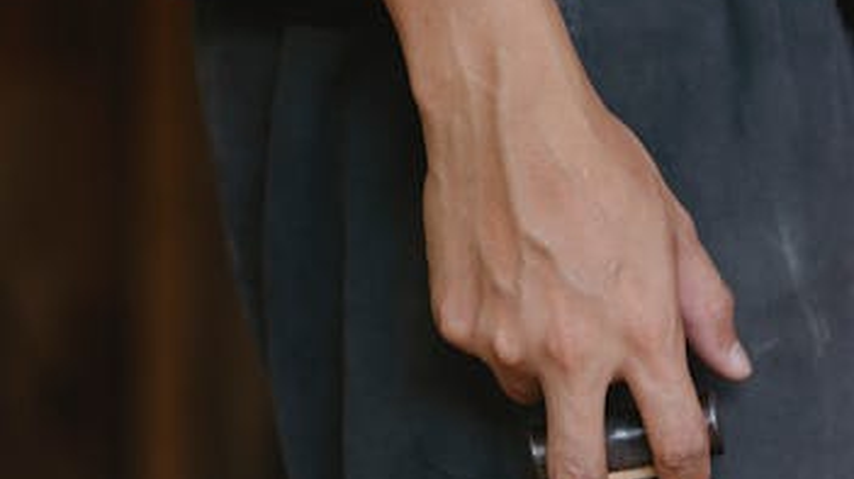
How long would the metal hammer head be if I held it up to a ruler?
7 cm.
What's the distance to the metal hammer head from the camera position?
141 cm.
